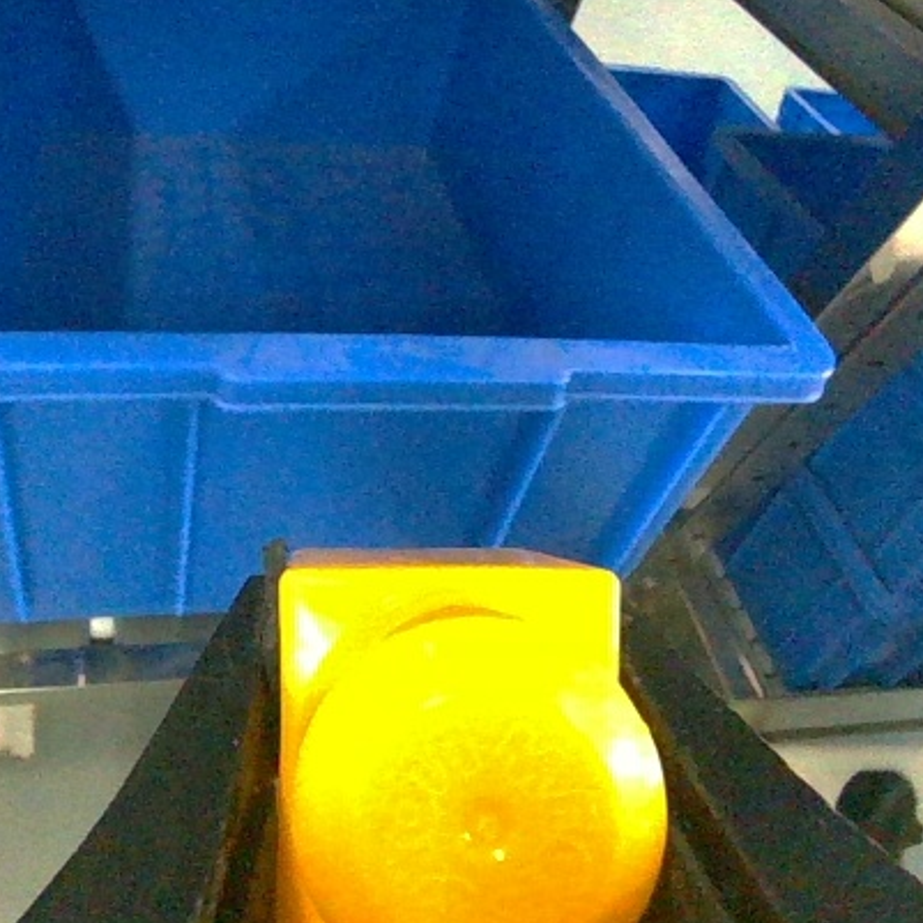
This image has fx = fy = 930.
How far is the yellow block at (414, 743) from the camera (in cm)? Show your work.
Physical size ≈ 2.6 cm
Edges: (281, 743), (652, 743)
Apparent size = 652 - 281 = 371 px
Distance = focal length × physical size / apparent size = 930 × 2.6 / 371 = 6.5 cm
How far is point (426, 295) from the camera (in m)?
0.67
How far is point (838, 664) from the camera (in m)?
0.79
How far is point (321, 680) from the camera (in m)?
0.08
